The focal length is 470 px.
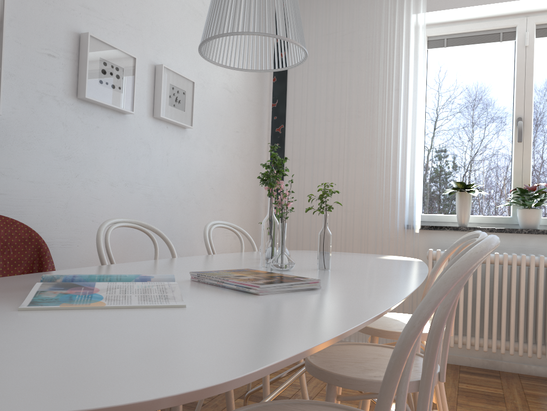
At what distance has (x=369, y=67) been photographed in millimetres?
3425

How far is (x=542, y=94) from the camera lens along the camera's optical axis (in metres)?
3.30

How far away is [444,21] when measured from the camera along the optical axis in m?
3.51

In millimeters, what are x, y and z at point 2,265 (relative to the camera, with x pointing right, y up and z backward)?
(-802, -153, -1401)

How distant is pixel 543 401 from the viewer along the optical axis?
2589 mm

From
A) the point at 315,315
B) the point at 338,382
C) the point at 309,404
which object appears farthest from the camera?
the point at 338,382

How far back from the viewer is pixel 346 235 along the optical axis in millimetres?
3462

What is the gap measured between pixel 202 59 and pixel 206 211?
36.5 inches

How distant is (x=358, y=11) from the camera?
3.49 metres

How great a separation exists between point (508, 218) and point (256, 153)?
1.87 meters

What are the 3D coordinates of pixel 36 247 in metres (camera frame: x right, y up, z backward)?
(-0.73, -0.10, -1.47)

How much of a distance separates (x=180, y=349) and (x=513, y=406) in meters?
2.51

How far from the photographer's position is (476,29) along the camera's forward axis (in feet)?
11.3

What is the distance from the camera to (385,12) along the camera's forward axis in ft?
11.1

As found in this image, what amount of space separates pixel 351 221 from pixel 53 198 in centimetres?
216

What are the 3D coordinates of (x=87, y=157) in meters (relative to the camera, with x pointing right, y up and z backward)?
(-0.80, 0.24, -2.04)

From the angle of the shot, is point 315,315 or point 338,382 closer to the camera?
point 315,315

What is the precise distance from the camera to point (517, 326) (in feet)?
9.87

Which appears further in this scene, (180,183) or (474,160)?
(474,160)

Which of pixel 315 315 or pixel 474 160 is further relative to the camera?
pixel 474 160

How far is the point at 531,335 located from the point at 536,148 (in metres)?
1.30

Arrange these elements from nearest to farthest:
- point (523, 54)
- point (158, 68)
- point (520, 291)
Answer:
point (158, 68) → point (520, 291) → point (523, 54)

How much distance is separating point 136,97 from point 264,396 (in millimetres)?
1527
